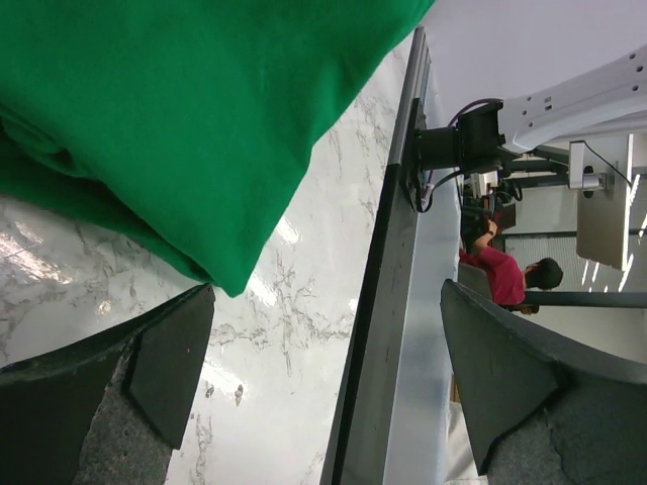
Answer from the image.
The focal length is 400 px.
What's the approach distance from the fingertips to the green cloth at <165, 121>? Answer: In the pointing direction, the distance still to close between the jaws and the green cloth at <165, 121> is 4.0 centimetres.
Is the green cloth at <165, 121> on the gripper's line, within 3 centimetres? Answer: no
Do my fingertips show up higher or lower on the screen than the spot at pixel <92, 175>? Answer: In the 2D image, the fingertips appear lower than the spot at pixel <92, 175>.
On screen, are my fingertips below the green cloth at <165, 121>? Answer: Yes.
